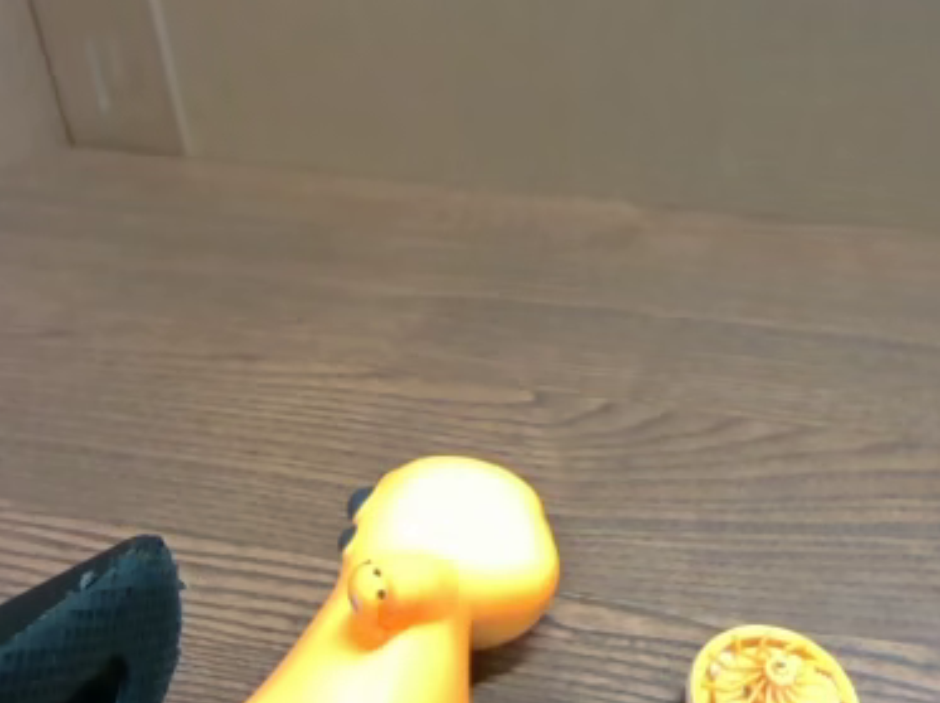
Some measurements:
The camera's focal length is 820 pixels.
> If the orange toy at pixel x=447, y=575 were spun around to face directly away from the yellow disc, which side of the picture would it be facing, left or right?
left
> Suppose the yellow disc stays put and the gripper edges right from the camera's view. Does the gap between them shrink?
yes
